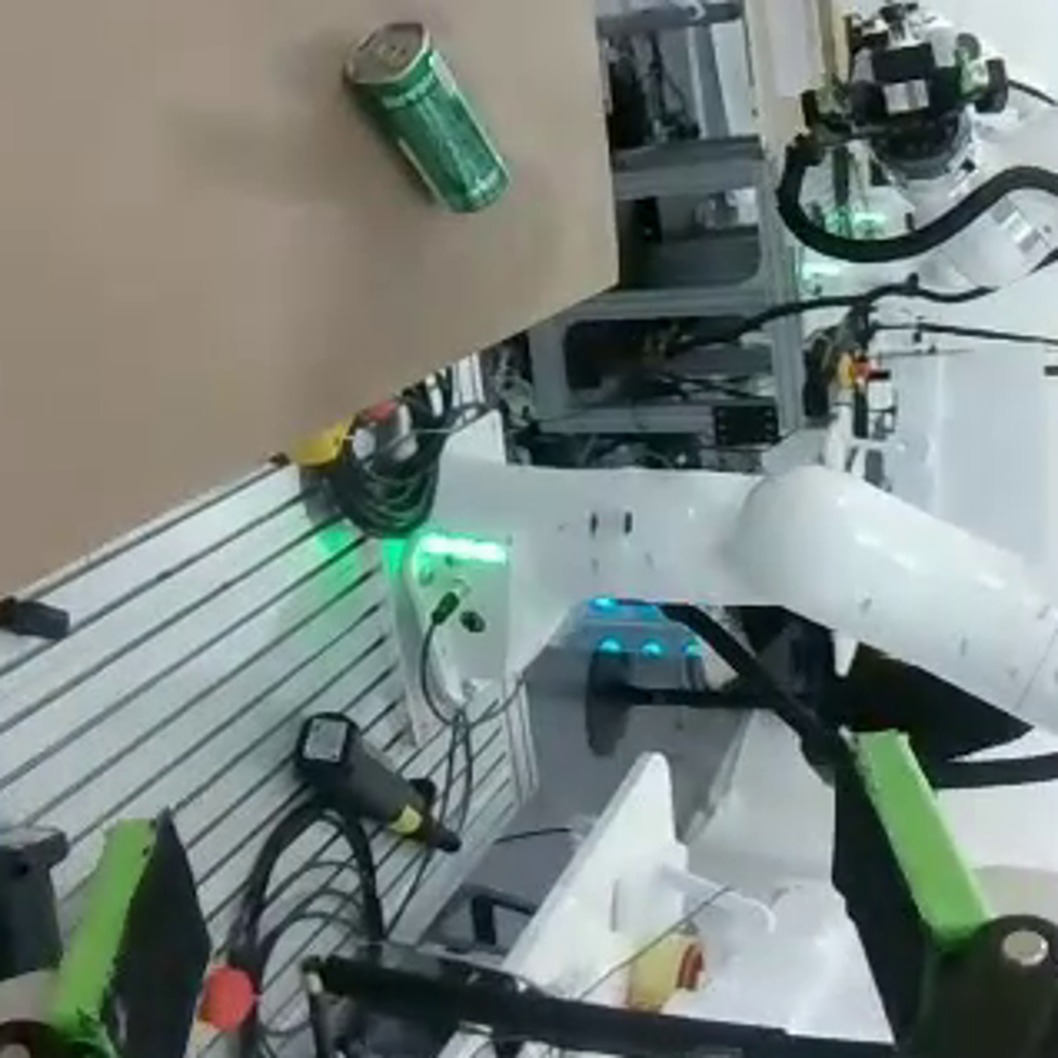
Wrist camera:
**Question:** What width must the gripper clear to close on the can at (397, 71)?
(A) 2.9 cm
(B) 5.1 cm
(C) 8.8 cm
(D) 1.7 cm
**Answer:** (B)

